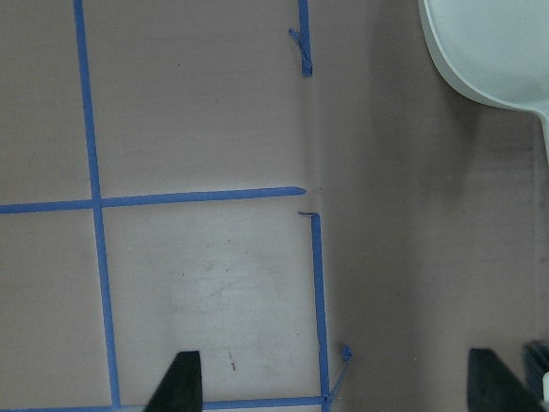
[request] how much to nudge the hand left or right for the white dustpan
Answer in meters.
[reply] right 0.207 m
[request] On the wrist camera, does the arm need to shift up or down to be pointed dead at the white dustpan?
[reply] up
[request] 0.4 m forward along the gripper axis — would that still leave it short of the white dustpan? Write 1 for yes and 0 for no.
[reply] 0
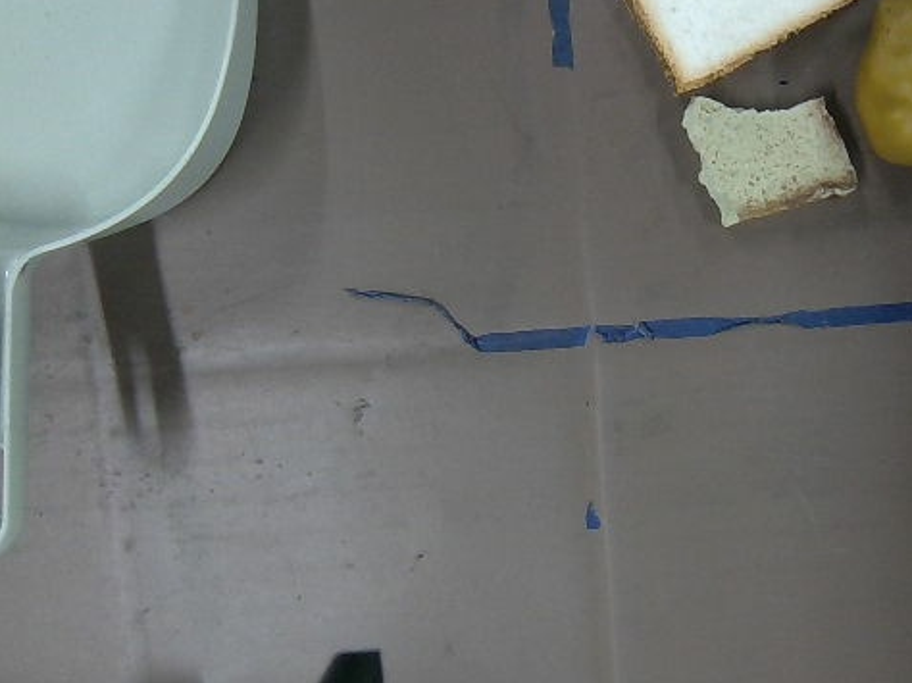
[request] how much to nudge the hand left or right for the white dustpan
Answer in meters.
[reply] left 0.247 m
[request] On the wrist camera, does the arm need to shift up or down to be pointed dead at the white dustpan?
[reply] up
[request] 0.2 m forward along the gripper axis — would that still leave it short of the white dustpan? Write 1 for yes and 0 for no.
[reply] 1
